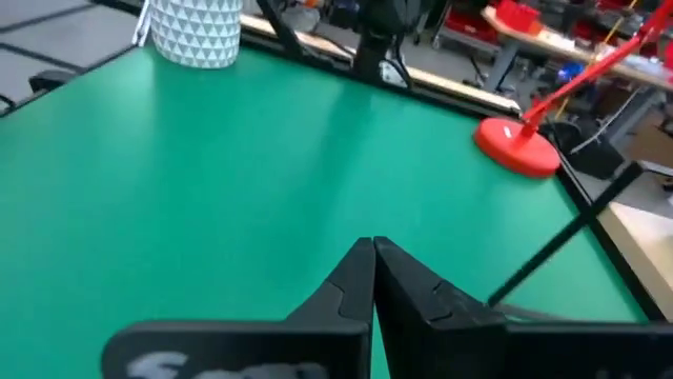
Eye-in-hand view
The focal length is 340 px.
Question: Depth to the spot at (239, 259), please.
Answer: 288 millimeters

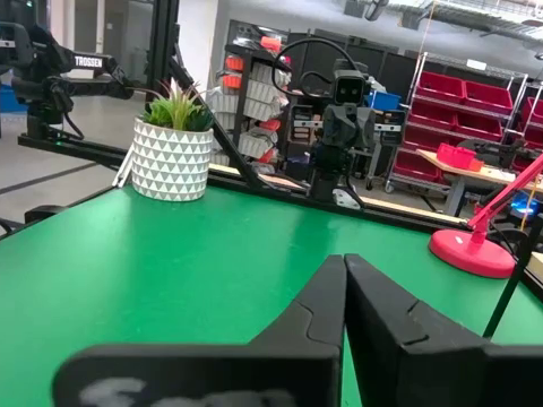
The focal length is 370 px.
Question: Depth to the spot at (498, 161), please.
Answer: 2926 millimeters

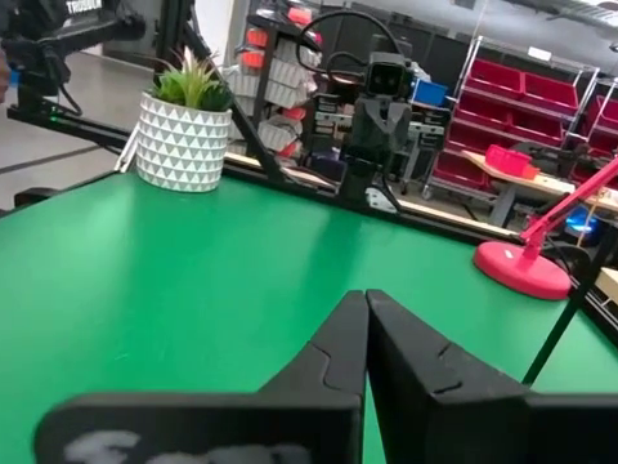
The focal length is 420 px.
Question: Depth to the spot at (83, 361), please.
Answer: 292 millimeters

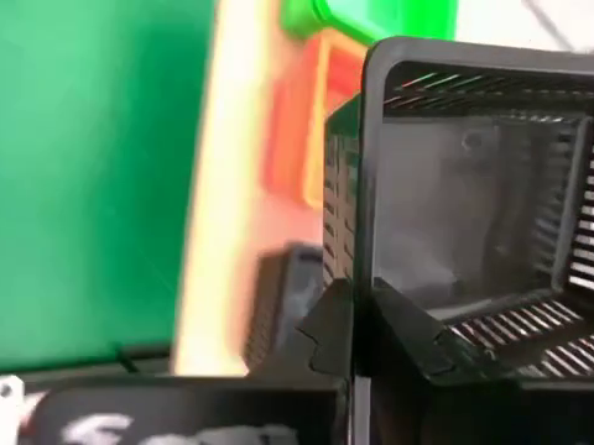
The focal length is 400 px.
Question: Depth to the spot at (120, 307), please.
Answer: 391 millimeters

